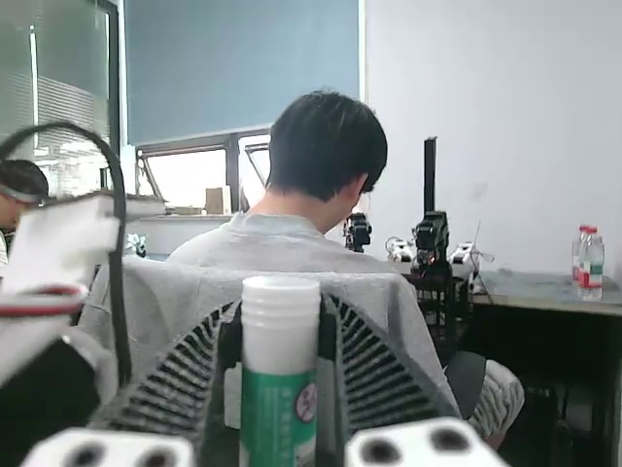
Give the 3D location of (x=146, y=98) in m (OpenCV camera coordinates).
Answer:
(-0.806, -0.659, 2.238)

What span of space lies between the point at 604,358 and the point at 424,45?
43.46 inches

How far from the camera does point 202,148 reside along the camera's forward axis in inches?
80.69

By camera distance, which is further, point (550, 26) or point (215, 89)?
point (215, 89)

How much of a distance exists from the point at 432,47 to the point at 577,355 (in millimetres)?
1053

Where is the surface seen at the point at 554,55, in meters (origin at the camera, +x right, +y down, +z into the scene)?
(0.742, -0.515, 1.316)

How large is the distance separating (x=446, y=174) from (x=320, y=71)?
0.649 m

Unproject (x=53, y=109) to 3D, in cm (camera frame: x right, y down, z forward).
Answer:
(-126.8, -60.2, 223.1)

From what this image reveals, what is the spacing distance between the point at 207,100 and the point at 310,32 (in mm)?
578

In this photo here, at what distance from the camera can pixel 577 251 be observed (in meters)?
1.102

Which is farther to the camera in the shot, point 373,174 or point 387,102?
point 387,102

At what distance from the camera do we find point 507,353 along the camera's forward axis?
1287mm

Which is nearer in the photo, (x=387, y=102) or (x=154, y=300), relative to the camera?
(x=154, y=300)

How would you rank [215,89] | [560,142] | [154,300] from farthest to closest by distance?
[215,89], [560,142], [154,300]

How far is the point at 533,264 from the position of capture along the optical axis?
1.367 meters

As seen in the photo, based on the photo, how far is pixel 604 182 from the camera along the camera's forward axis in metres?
1.259

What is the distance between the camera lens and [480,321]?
4.282ft

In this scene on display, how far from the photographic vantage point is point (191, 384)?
3.74 inches

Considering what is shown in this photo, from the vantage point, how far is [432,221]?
949 mm

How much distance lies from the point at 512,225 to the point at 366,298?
1.109 metres

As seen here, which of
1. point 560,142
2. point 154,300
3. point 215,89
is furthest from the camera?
point 215,89

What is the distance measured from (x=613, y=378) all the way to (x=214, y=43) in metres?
1.930

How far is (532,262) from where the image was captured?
1368 mm
